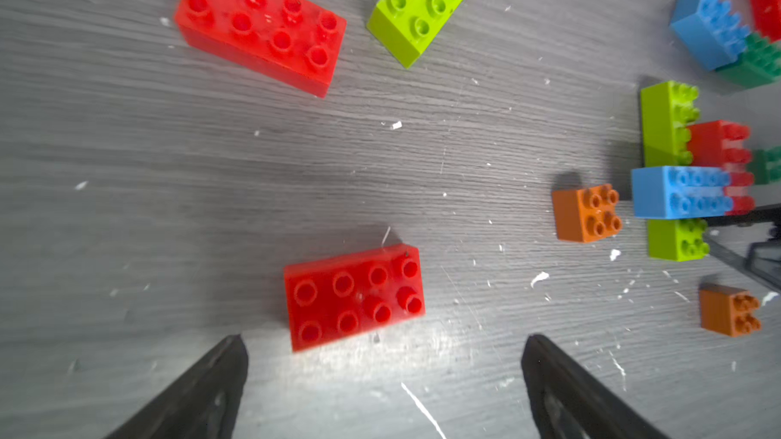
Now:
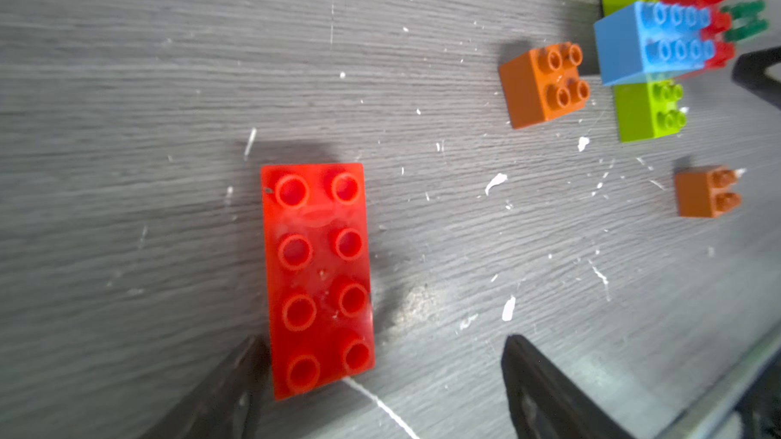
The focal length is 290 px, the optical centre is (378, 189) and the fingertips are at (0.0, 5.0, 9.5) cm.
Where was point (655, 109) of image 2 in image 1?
[680, 238]
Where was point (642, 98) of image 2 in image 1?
[669, 227]
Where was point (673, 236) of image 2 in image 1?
[693, 344]
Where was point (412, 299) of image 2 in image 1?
[468, 357]
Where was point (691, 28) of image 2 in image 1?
[712, 186]
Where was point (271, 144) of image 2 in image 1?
[397, 237]
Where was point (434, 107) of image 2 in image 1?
[501, 219]
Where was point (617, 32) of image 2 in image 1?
[648, 183]
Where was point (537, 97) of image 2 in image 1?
[579, 224]
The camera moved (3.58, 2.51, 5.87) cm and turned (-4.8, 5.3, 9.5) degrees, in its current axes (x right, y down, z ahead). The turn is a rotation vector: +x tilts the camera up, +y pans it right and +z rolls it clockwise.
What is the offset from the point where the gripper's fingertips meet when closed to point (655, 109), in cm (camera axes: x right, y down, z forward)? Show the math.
Same point in image 1: (680, 238)
Lens distortion: small, but non-square pixels can throw off triangulation
Depth by eye ~ 17.5 cm
Right of the camera ~ 16.7 cm
Down from the camera ~ -4.5 cm
From the fingertips = (right, down, depth) - fingertips = (16.7, -4.5, 17.5) - (0.0, 5.0, 9.5) = (16.7, -9.5, 8.0) cm
Would the fingertips close on that exact spot? no
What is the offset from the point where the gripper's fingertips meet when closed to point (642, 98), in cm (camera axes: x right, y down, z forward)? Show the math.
Same point in image 1: (669, 227)
Lens distortion: small, but non-square pixels can throw off triangulation
Depth by eye ~ 17.5 cm
Right of the camera ~ 16.0 cm
Down from the camera ~ -5.2 cm
From the fingertips = (right, down, depth) - fingertips = (16.0, -5.2, 17.5) - (0.0, 5.0, 9.5) = (16.0, -10.2, 8.0) cm
Would the fingertips close on that exact spot? no
